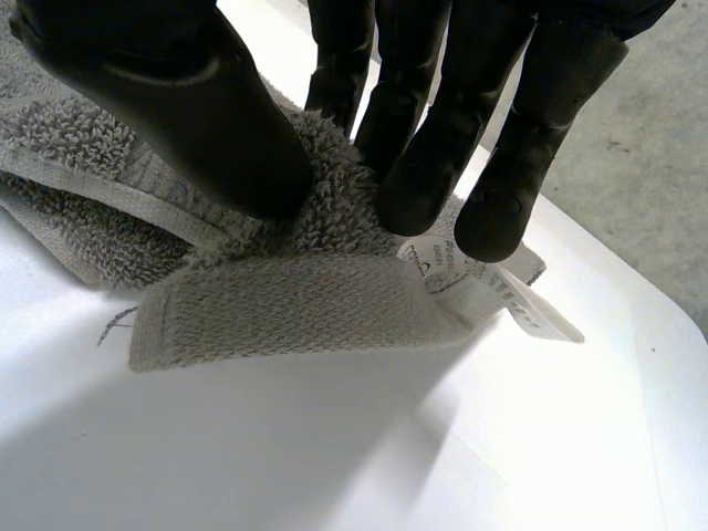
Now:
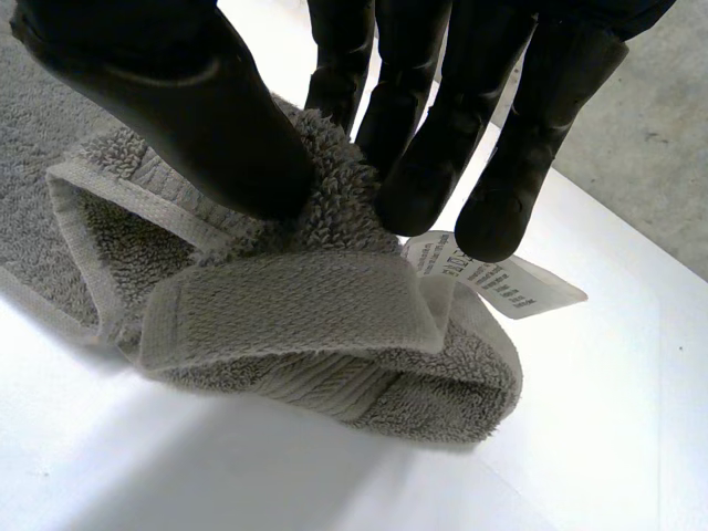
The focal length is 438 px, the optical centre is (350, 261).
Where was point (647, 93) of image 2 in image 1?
[610, 102]
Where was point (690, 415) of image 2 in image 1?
[674, 415]
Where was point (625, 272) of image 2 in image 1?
[594, 273]
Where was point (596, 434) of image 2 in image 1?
[587, 426]
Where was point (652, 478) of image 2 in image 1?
[649, 479]
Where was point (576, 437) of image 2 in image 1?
[567, 427]
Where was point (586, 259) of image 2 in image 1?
[557, 255]
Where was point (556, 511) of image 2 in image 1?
[553, 513]
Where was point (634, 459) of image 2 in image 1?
[629, 457]
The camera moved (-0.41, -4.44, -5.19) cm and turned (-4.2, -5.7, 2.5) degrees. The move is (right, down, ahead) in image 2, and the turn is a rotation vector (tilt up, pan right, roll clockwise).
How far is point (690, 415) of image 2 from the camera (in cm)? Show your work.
Same point in image 1: (674, 415)
Lens distortion: small
Corrected for the turn = (674, 415) rotated by (4.2, 5.7, -2.5) degrees = (745, 375)
Disparity in x = 745 - 690 = 55 px
Pixels from centre = 745 - 350 = 395 px
Depth = (focal length * move right - pixels from centre * move ahead) / disparity = (438 * (-0.41) - 395 * (-5.19)) / 55 = (-179.58 - (-2050.05)) / 55 = 1870.47 / 55 = 34.0 cm
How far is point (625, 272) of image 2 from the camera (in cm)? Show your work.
Same point in image 1: (594, 273)
Lens distortion: small
Corrected for the turn = (594, 273) rotated by (4.2, 5.7, -2.5) degrees = (655, 228)
Disparity in y = 228 - 272 = -44 px
Pixels from centre = 228 - 261 = -33 px
Depth = (focal length * move down - pixels from centre * move ahead) / disparity = (438 * (-4.44) - (-33) * (-5.19)) / (-44) = (-1944.72 - 171.27) / (-44) = -2115.99 / (-44) = 48.1 cm
